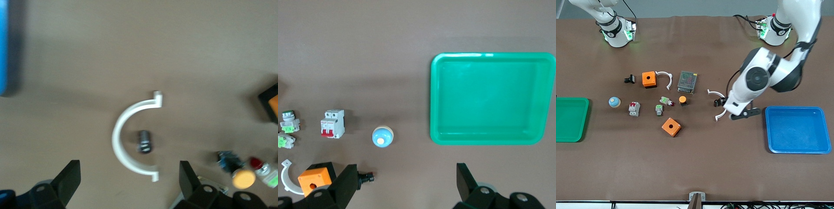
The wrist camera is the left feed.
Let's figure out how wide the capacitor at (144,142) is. 2.5 centimeters
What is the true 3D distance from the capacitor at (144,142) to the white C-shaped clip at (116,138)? 5.9 centimeters
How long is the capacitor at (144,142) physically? 4.9 centimeters
